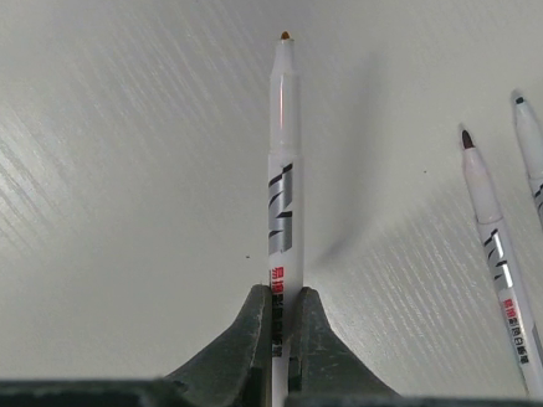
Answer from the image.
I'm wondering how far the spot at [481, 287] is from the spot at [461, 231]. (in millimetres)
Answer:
25 millimetres
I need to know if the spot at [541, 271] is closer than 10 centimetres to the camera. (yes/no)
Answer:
no
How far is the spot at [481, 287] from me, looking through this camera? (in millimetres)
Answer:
186 millimetres
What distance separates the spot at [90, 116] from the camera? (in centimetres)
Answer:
17.8 centimetres
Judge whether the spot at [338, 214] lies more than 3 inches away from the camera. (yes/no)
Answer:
yes
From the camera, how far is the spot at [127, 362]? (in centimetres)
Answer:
18.9 centimetres
